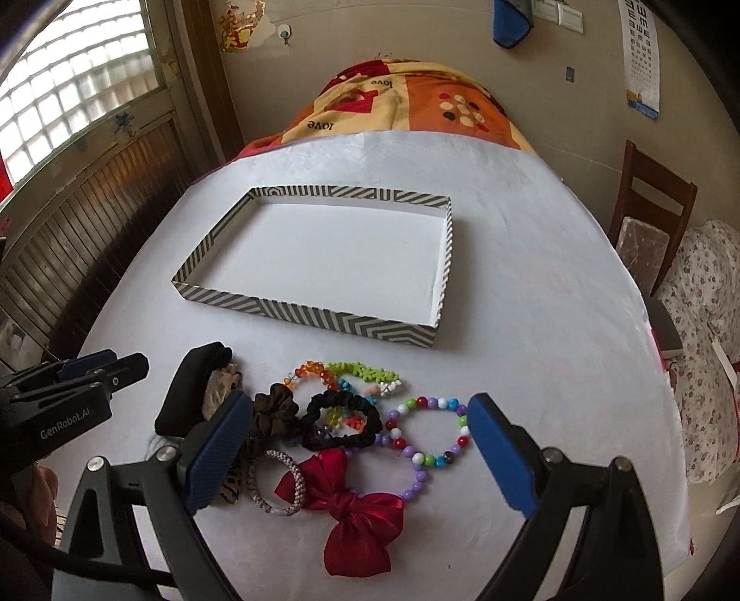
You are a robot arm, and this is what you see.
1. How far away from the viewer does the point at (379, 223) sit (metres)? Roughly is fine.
approx. 0.39 m
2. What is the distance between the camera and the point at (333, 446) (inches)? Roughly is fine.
approx. 8 in
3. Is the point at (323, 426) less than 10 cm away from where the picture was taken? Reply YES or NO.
NO
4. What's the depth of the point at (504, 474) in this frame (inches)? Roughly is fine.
approx. 3 in
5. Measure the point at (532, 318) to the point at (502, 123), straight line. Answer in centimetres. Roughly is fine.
approx. 51 cm
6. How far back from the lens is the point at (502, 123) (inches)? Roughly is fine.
approx. 19 in
